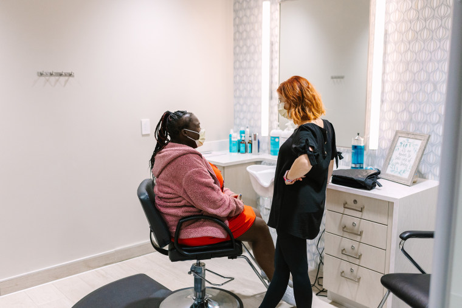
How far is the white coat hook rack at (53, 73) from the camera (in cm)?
243.4
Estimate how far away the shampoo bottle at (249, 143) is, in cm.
316.2
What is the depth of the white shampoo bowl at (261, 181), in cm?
231.8
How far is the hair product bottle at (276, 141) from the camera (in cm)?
298.8
